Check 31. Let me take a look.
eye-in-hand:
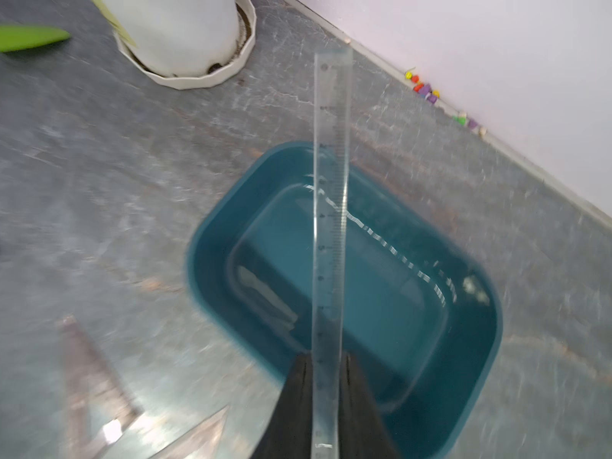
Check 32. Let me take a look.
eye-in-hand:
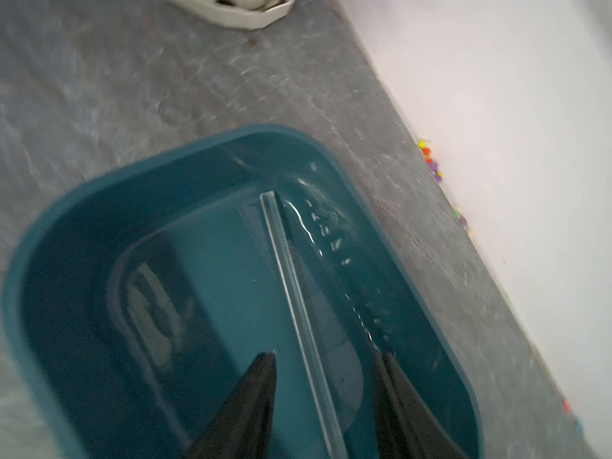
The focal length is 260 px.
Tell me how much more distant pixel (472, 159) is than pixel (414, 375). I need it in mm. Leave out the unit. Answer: 92
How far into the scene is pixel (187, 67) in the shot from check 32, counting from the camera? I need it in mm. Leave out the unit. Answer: 217
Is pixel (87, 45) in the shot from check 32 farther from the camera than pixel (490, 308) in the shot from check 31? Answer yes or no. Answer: no
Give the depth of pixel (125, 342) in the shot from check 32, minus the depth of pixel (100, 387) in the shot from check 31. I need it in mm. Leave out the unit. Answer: -85
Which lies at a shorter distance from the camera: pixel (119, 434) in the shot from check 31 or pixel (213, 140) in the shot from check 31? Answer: pixel (119, 434) in the shot from check 31
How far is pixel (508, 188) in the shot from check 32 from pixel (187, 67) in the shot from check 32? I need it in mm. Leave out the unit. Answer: 332
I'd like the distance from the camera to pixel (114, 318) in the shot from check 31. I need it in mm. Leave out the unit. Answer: 256
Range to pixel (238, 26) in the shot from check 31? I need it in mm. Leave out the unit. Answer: 259
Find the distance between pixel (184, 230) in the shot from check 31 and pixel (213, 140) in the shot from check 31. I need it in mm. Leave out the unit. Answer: 101
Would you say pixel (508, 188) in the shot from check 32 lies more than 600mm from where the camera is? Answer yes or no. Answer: no
